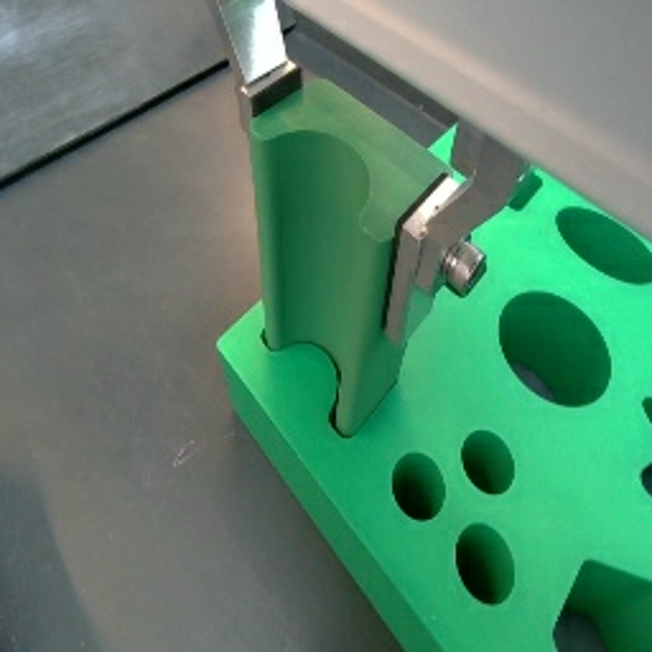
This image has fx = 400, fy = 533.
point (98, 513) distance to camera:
20.9cm
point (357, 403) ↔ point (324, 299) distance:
3.8cm
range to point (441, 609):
14.2cm
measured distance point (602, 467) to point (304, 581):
13.8cm
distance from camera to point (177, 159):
35.3cm
